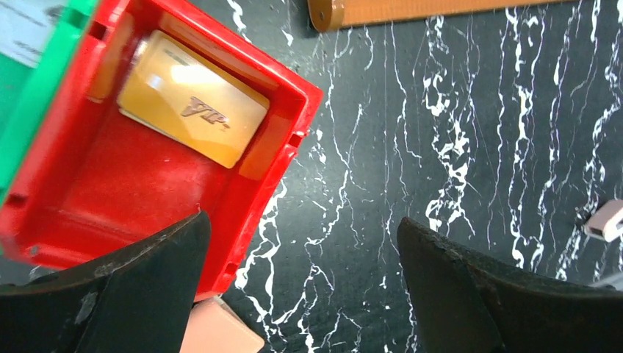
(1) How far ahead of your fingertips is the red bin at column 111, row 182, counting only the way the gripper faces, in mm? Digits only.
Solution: 62
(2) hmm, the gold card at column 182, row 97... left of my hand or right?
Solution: left
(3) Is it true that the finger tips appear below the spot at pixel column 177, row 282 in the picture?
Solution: no
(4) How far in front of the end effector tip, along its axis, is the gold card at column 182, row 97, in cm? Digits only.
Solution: 10.2
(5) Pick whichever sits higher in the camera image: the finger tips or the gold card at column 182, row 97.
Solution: the gold card at column 182, row 97
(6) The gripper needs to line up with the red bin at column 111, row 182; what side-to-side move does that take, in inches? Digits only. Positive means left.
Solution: +5.4
